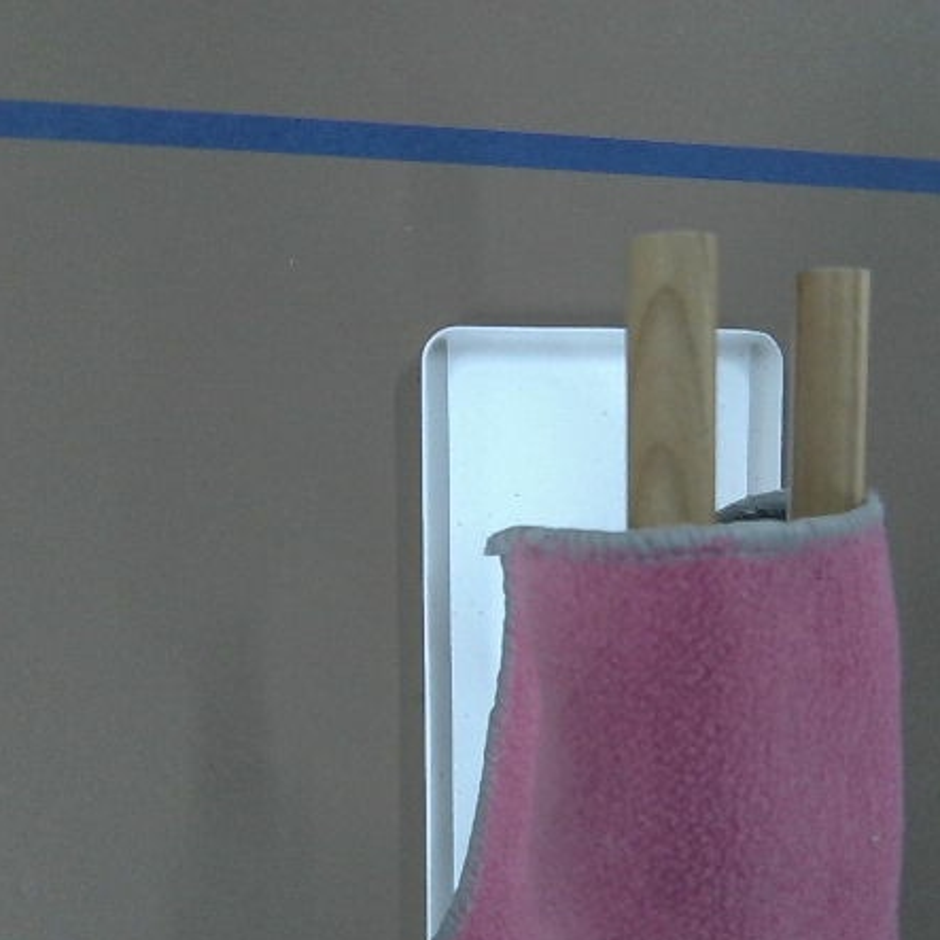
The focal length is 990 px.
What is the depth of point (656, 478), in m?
0.163
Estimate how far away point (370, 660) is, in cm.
28.9
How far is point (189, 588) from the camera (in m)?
0.280
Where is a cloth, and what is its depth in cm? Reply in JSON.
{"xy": [688, 843], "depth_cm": 16.4}
